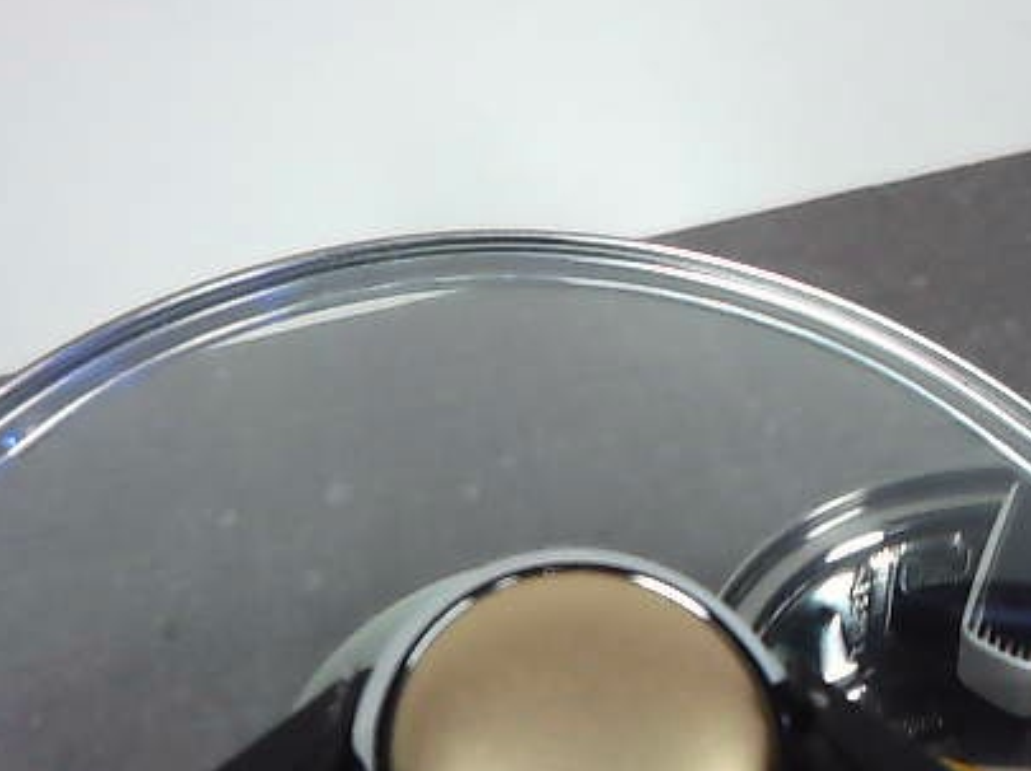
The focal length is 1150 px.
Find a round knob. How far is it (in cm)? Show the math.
Location: (584, 754)
Edges: (385, 762), (777, 762)
Size in the image = 777 - 385 = 392 px
Physical size ≈ 3.6 cm
Depth = focal length * physical size / size in the image = 1150 * 3.6 / 392 = 10.6 cm
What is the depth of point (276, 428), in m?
0.184
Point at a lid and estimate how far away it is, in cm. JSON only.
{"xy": [176, 632], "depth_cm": 17.5}
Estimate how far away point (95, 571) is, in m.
0.174
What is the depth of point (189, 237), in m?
0.797
